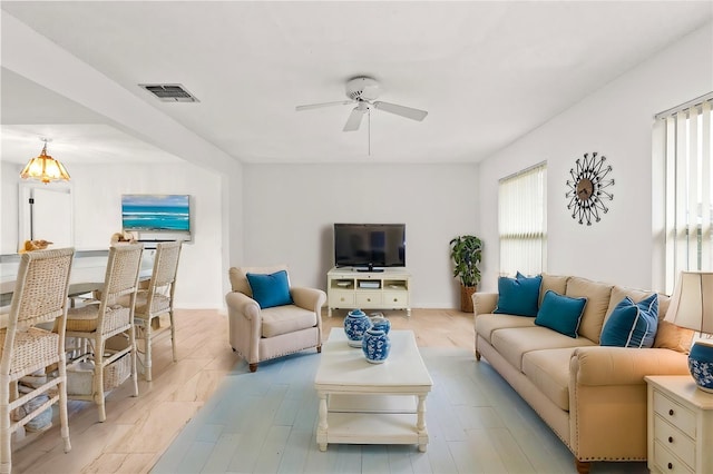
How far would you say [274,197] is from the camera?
5.95 meters

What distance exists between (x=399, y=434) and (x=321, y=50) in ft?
7.69

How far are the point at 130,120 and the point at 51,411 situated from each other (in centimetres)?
221

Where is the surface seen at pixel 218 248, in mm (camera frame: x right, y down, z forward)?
(-2164, 184, 5738)

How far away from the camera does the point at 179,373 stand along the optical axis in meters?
3.20

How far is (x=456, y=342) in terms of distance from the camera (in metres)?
4.16

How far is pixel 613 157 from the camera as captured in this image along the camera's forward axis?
9.29 feet

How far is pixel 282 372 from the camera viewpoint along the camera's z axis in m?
3.23

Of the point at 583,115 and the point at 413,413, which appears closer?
the point at 413,413

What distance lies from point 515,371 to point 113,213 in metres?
6.00

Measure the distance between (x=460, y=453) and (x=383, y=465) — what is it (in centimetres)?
45

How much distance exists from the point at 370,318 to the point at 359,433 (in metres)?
0.94

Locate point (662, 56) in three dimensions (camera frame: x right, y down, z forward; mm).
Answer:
(1964, -1163, 2344)

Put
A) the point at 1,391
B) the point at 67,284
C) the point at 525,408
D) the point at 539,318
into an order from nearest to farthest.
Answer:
the point at 1,391, the point at 67,284, the point at 525,408, the point at 539,318

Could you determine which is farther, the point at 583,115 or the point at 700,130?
the point at 583,115

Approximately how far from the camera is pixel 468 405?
260 cm

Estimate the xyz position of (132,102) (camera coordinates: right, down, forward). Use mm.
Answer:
(-1837, -1099, 2986)

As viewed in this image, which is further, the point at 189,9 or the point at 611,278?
the point at 611,278

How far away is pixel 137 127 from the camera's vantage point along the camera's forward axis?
3057mm

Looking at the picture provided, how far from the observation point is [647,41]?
223 centimetres

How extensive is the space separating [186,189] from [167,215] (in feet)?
1.60

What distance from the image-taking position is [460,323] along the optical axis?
5.04 metres

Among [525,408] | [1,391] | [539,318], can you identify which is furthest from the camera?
[539,318]
